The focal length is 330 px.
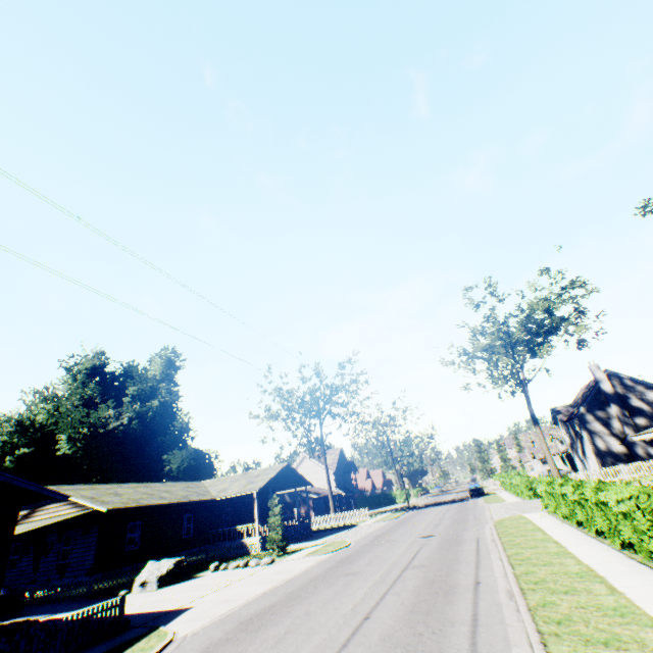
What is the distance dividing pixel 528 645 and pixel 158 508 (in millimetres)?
25945

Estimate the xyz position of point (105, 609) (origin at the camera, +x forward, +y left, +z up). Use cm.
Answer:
(1057, 715, -917)

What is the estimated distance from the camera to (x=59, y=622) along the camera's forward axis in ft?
30.9

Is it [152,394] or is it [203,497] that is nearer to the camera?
[203,497]

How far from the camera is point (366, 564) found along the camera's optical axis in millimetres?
14547

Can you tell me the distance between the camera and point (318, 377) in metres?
40.4

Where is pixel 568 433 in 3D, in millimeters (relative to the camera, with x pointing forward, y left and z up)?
(44875, -33306, -14654)

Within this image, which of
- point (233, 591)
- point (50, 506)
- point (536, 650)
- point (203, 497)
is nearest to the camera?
point (536, 650)

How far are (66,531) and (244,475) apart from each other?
48.3 ft

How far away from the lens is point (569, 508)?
14.4m

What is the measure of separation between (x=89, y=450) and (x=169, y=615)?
126 feet

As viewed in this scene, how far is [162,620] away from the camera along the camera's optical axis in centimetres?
1131

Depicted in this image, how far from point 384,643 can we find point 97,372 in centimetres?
5082

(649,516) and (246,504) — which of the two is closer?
(649,516)

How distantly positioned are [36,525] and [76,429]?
19764 millimetres

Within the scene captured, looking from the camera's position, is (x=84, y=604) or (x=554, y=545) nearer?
(x=554, y=545)

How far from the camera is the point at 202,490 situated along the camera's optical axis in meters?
30.8

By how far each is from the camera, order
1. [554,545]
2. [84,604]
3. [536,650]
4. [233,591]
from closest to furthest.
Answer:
[536,650] < [554,545] < [233,591] < [84,604]

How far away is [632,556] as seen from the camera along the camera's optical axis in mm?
9078

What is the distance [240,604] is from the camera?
38.5 ft

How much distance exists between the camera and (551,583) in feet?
26.9

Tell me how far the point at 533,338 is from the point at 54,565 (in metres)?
48.3

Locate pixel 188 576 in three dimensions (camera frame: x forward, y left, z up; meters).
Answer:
(19.03, 8.06, -14.60)
